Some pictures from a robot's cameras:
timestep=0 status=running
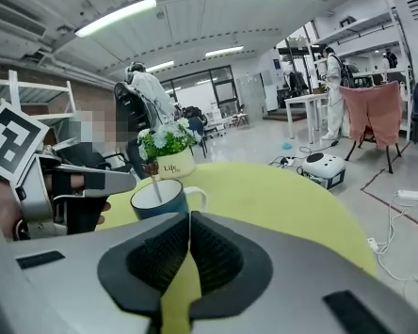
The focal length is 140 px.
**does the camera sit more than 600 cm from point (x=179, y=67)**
No

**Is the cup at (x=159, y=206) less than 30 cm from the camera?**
Yes

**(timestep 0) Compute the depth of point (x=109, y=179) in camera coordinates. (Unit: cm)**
14.2 cm

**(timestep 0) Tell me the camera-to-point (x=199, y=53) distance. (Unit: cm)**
359.4 cm

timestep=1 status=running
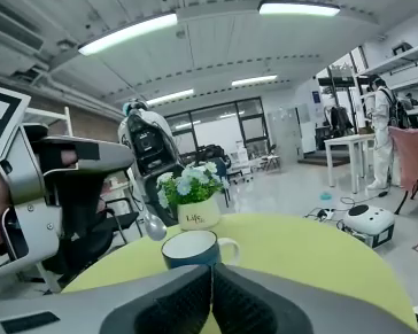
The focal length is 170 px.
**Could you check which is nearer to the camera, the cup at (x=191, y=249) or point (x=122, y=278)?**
The cup at (x=191, y=249)

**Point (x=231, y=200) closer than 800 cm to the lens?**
Yes

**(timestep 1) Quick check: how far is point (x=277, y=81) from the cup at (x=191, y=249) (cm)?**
534.0 cm

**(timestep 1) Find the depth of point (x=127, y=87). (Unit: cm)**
373.8 cm

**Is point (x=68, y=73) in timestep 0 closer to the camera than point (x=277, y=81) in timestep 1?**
Yes

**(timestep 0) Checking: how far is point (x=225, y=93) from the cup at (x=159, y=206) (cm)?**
477.9 cm

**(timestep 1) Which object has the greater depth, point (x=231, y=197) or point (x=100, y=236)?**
Point (x=231, y=197)

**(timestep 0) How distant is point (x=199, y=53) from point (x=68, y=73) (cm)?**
371.0 cm

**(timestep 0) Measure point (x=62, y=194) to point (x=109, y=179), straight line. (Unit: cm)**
5.4 cm

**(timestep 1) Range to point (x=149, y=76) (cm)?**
358.7 cm

